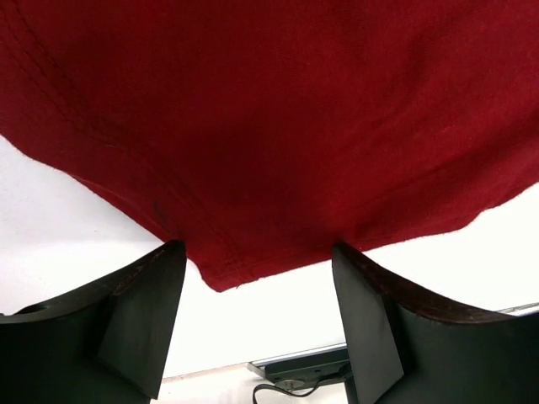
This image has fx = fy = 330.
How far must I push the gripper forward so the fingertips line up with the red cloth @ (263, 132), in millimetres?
The fingertips would draw even with the red cloth @ (263, 132) after a forward move of 8 millimetres.

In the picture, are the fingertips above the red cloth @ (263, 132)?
No.

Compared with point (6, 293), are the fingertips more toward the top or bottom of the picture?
The fingertips are nearer the top of the picture than point (6, 293).

